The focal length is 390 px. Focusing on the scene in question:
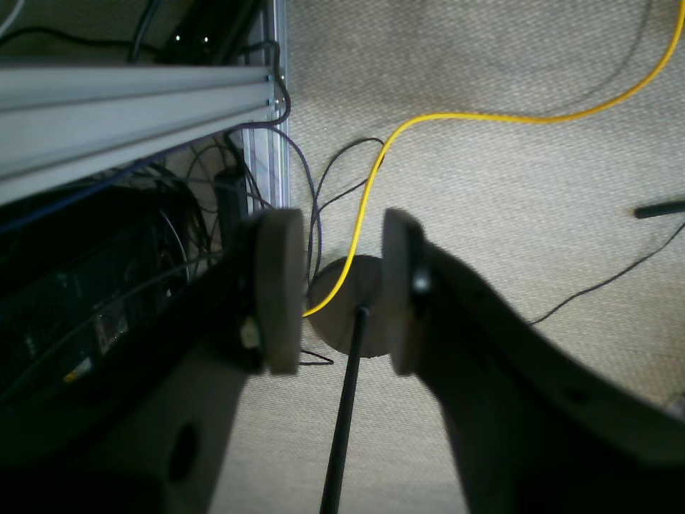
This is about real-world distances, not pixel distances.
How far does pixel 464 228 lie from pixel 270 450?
29.26 inches

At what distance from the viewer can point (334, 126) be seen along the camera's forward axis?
618mm

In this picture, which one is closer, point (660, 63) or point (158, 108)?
point (158, 108)

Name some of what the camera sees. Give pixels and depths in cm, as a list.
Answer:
- carpeted floor (526, 178): 61.6 cm

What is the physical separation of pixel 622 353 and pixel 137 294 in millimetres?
856

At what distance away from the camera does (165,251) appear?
2.129 feet

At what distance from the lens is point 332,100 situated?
1.973 feet

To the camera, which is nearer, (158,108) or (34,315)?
(158,108)

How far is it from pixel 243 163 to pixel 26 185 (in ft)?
1.528

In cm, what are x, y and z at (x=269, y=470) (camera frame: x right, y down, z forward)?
(-19.4, 56.7, 103.3)

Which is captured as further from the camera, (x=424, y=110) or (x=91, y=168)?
(x=424, y=110)

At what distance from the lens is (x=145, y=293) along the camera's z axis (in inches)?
23.48

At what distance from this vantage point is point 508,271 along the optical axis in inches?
27.17

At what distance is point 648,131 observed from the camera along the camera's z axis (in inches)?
22.17

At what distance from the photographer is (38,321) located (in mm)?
425

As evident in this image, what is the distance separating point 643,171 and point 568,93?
172mm

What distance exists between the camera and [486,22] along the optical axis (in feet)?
1.744

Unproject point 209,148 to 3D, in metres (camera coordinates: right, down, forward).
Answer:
(-0.224, -0.182, 0.659)
